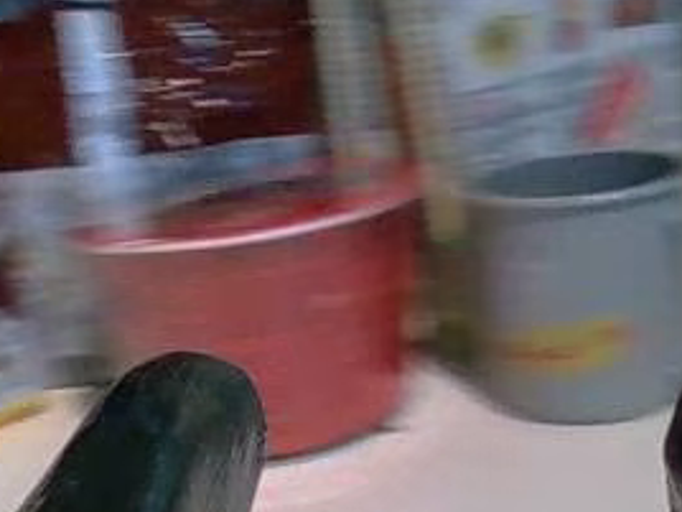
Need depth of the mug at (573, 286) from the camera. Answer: Looks like 33.6 centimetres.
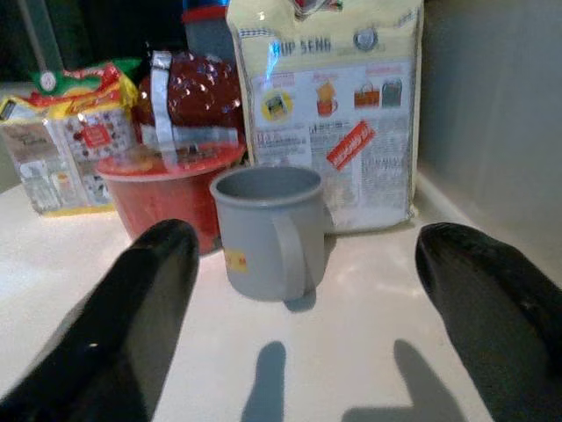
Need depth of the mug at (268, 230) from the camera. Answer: Looks like 22.8 centimetres.
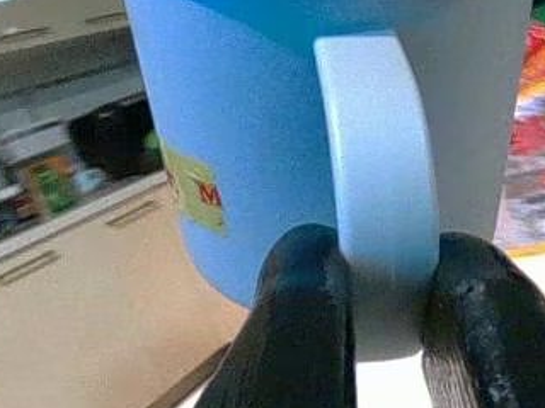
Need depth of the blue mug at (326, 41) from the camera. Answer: Looks like 10.1 centimetres.
